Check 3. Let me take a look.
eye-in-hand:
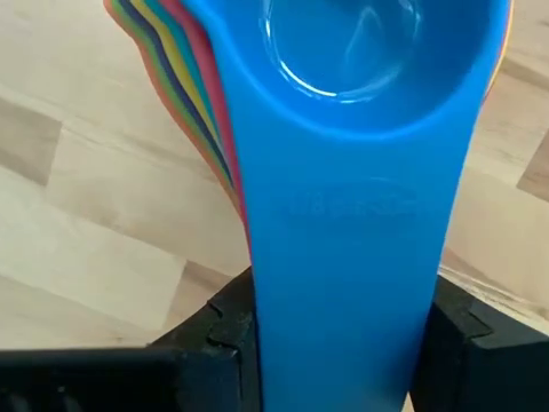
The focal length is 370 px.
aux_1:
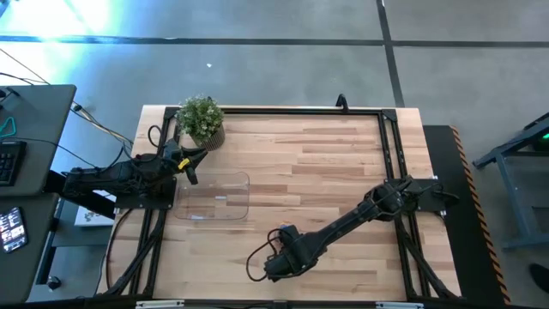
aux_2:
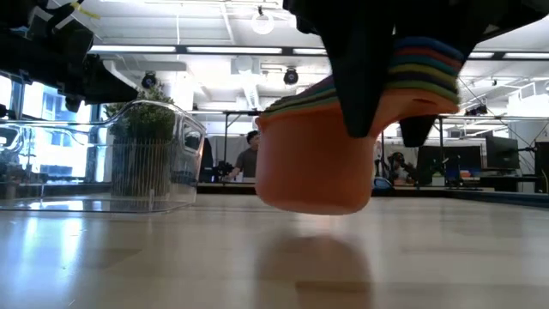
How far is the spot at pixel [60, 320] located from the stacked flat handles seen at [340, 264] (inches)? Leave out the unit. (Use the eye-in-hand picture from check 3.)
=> 6.9
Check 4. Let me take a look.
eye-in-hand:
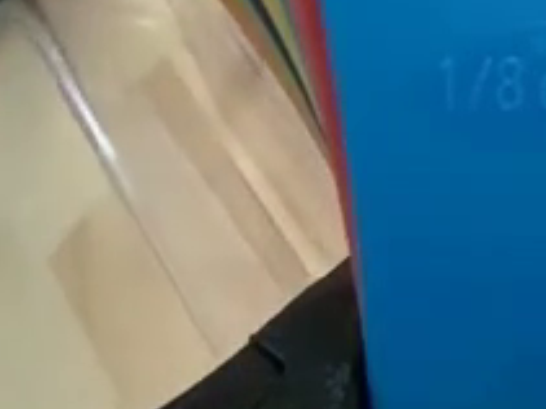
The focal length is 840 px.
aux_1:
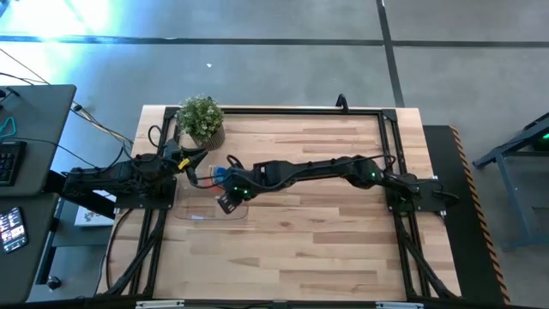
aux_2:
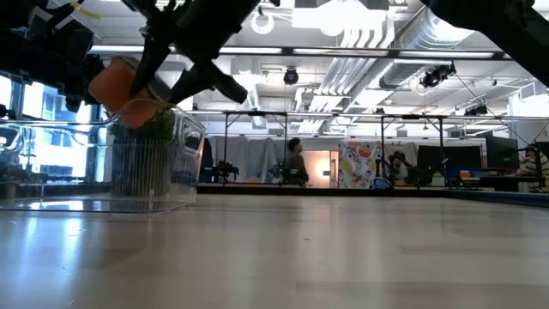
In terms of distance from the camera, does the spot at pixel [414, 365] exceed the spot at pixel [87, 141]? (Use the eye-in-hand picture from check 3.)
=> Nope
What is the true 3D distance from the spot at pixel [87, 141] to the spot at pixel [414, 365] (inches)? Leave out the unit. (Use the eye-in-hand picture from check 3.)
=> 6.1
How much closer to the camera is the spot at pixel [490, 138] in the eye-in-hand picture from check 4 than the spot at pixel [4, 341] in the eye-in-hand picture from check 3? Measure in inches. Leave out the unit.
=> 5.3
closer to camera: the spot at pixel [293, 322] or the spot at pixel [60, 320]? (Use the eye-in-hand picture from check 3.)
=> spot at pixel [293, 322]
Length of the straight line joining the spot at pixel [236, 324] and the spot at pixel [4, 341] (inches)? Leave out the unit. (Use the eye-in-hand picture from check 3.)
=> 7.6
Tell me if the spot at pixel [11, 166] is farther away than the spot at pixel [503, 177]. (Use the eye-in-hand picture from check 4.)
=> Yep
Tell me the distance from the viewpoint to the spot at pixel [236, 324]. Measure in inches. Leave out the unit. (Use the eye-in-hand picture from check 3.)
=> 2.6
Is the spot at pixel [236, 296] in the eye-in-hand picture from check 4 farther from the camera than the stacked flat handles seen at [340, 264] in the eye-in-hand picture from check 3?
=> Yep
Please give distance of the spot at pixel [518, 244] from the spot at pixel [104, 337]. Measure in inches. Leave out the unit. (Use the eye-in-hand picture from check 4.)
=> 10.8
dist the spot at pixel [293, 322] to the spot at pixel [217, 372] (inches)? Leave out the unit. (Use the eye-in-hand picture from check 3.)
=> 1.1
